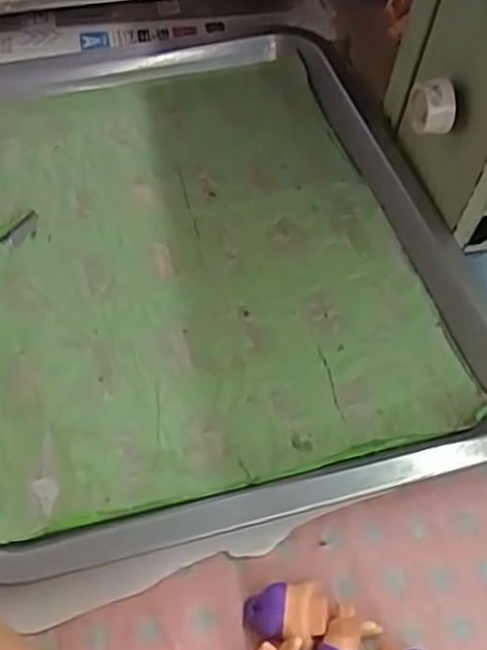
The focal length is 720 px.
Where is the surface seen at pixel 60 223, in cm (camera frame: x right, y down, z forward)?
(-10.2, -5.7, 39.4)

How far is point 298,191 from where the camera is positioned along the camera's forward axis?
0.418m

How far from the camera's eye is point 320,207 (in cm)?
41.4

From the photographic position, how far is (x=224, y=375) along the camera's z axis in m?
0.344

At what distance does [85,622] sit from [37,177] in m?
0.253

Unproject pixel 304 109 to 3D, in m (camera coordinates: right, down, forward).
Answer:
(0.040, -0.142, 0.473)

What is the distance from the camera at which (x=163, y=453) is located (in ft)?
1.033

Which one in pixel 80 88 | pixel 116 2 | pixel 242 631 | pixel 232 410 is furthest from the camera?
pixel 116 2

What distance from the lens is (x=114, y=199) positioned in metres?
0.405

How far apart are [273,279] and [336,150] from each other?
10.6cm

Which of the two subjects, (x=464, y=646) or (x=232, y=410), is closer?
(x=464, y=646)

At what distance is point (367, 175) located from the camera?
1.384 feet

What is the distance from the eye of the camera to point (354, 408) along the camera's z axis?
1.098 ft

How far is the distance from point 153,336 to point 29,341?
0.200 ft

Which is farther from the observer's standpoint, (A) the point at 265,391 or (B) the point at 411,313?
(B) the point at 411,313

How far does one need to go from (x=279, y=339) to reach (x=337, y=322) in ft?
0.102

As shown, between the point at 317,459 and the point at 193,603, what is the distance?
80 mm

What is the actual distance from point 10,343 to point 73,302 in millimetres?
38

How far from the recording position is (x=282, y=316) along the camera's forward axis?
14.38 inches

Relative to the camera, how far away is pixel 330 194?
419mm

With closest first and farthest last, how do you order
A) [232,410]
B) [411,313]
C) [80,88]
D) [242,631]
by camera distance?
[242,631]
[232,410]
[411,313]
[80,88]

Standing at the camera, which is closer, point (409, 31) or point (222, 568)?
point (222, 568)

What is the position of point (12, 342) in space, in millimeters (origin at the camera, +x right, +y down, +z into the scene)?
(-113, 9, 344)
